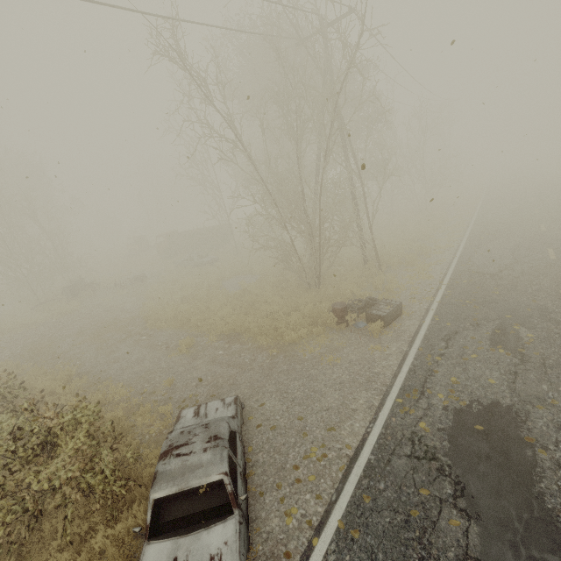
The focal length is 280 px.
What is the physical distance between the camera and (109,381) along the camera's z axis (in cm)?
1064

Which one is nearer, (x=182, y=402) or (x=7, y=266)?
(x=182, y=402)

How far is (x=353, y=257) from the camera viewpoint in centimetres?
1791

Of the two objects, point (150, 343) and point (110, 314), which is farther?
point (110, 314)

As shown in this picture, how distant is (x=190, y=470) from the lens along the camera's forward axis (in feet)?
16.3

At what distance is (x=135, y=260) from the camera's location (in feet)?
104

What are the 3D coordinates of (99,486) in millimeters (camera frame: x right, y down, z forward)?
(-3378, 3852, 5234)

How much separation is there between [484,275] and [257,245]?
1938 cm

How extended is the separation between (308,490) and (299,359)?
4.22 m

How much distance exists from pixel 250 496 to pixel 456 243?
17.6 m

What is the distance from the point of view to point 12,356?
14555 millimetres

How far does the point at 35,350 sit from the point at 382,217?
28808 mm

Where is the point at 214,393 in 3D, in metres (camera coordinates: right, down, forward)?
(-2.10, 3.57, 8.90)

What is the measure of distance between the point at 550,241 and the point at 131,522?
19.7 meters

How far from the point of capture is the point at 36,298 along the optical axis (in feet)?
75.9

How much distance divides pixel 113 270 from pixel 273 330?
2685 centimetres

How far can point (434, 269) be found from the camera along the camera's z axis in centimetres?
1426

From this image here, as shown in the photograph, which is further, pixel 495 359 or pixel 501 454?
pixel 495 359

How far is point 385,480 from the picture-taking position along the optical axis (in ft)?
16.9

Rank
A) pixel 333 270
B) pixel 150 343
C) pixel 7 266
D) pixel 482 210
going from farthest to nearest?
1. pixel 482 210
2. pixel 7 266
3. pixel 333 270
4. pixel 150 343

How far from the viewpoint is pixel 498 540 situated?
4.04 meters

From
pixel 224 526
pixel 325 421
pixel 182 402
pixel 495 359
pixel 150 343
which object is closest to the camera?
pixel 224 526

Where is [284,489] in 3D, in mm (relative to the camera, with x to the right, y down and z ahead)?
(78, 4123, 5531)
